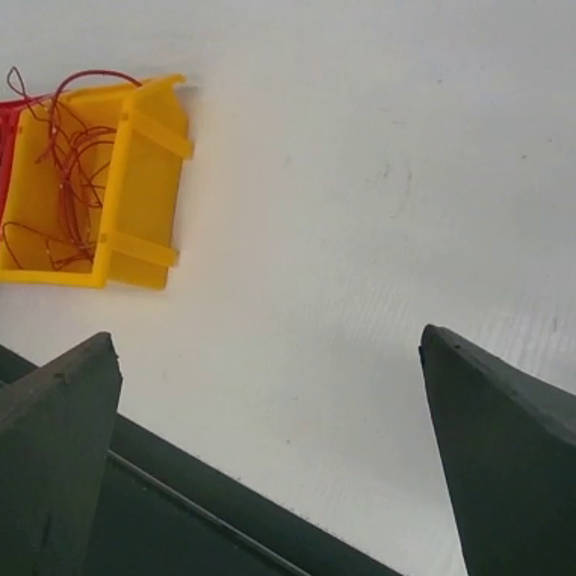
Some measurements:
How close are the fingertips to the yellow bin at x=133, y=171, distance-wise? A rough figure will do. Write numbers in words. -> thirty centimetres
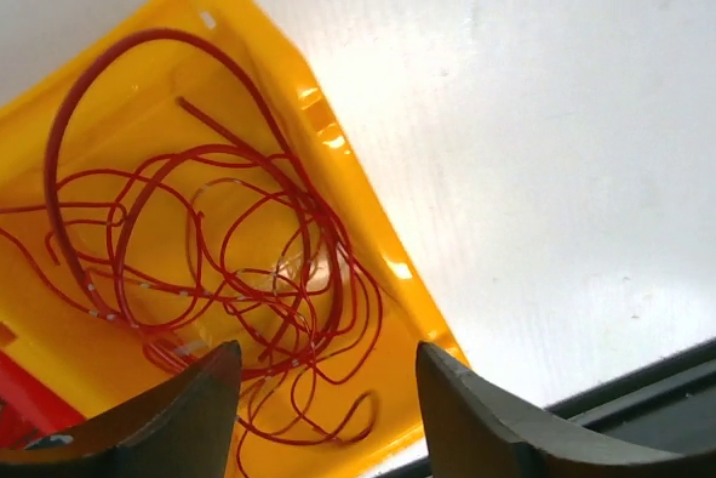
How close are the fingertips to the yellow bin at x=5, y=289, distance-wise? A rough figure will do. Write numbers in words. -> ten centimetres
